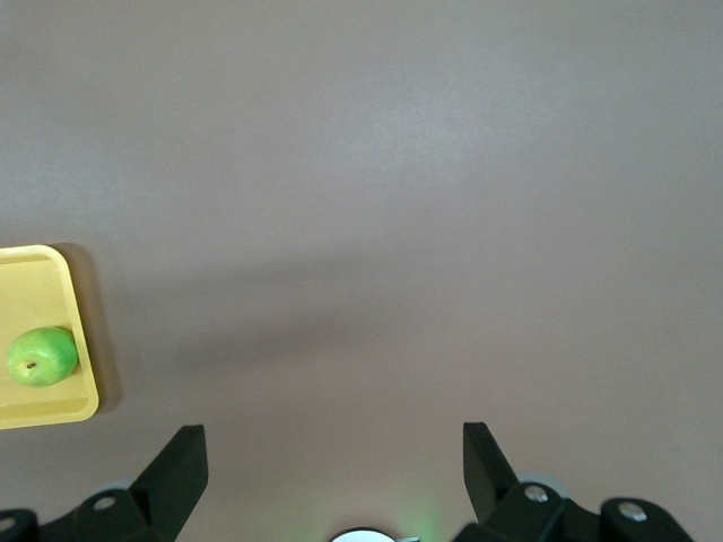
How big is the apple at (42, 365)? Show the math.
True size ~ 8.0 cm
Edge pixels: (42, 328), (42, 386)
Apparent size = 386 - 328 = 58 px
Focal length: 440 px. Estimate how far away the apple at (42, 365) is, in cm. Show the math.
Depth = focal length * true size / apparent size = 440 * 8.0 / 58 = 60.7 cm
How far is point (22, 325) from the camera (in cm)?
63.3
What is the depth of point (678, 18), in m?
0.56
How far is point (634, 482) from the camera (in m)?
0.69
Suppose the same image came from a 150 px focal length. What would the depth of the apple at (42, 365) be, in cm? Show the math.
Depth = focal length * true size / apparent size = 150 * 8.0 / 58 = 20.7 cm
